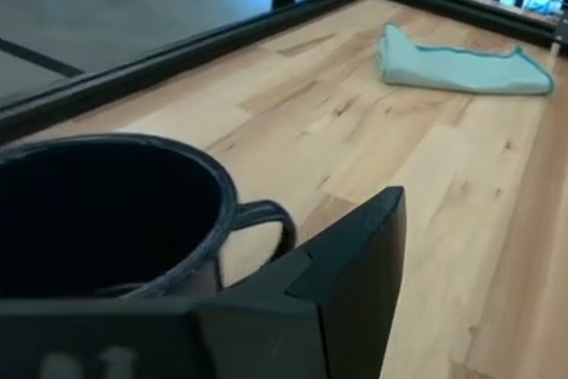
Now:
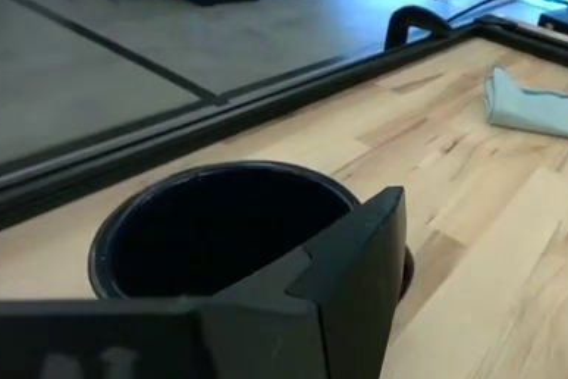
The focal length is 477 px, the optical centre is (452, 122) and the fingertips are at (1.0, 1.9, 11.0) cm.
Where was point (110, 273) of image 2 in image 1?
out of view
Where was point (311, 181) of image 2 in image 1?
[177, 154]
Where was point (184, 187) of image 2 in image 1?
[6, 167]
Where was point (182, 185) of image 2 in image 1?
[4, 166]
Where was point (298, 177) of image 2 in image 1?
[160, 149]
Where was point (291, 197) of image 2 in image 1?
[149, 173]
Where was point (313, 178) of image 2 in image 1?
[179, 150]
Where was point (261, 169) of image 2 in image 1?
[109, 143]
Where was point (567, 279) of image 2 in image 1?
[462, 231]
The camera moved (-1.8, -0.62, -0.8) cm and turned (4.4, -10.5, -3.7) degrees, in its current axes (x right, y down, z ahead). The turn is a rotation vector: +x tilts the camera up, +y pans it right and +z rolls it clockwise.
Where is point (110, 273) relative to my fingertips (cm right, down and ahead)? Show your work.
In image 1: out of view, so can't triangulate
Depth ≈ 16.5 cm
Right of the camera ≈ -12.0 cm
Down from the camera ≈ 5.3 cm
From the fingertips = (right, down, depth) − fingertips = (-12.0, 5.3, 16.5) − (1.0, 1.9, 11.0) = (-13.0, 3.4, 5.5) cm
Between the fingers? no
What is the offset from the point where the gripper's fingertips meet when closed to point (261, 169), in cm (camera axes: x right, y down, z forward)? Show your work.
In image 1: (109, 143)
Lens distortion: small, but the point shifts too little to triangulate reliably
Depth ≈ 23.3 cm
Right of the camera = (x − centre x) × depth ÷ focal length = (261 − 452) × 23.3 ÷ 477 = -9.3 cm
Down from the camera = (y − centre y) × depth ÷ focal length = (169 − 122) × 23.3 ÷ 477 = 2.3 cm
From the fingertips = (right, down, depth) − fingertips = (-9.3, 2.3, 23.3) − (1.0, 1.9, 11.0) = (-10.3, 0.4, 12.3) cm
Between the fingers? no
